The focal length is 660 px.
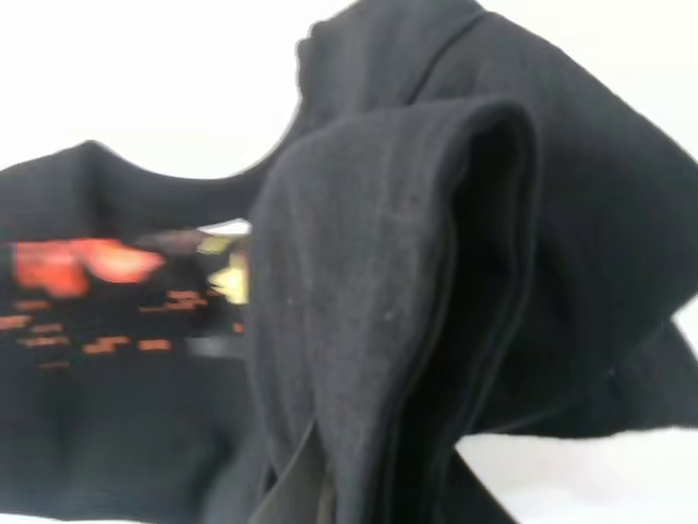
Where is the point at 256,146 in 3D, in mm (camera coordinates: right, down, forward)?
(-42, -52, 296)

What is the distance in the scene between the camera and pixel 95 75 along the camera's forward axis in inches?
12.28

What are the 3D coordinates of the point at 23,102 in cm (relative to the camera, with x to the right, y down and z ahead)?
(-15.7, -7.7, 32.0)

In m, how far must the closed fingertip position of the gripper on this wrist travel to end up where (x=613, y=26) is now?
0.211

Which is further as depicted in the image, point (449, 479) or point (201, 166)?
point (201, 166)

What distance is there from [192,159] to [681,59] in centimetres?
20.6

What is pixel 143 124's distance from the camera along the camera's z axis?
308 millimetres

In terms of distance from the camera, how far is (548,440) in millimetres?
272

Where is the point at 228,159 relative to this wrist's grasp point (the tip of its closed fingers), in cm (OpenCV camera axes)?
(-5.8, -7.6, 17.9)

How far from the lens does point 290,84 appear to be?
11.47 inches

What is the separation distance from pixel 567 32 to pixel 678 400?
14.8cm

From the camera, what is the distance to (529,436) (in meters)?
0.271

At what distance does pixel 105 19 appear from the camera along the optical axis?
30.9cm

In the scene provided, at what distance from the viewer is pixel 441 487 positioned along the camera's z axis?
0.294ft

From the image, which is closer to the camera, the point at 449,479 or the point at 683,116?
the point at 449,479

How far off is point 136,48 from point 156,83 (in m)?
0.019

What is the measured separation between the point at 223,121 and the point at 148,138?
0.037 m

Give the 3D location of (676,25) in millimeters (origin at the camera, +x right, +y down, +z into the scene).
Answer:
(124, -91, 256)

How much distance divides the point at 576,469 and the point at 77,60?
0.285 metres

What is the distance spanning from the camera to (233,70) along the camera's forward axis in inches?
11.71

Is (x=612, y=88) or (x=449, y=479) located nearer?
(x=449, y=479)

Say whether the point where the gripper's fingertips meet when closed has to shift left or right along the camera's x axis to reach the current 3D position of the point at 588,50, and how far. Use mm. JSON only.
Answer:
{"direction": "right", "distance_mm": 91}

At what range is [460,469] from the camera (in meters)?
0.094

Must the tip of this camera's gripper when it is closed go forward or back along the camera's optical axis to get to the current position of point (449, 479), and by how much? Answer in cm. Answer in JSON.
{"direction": "back", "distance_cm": 2.9}
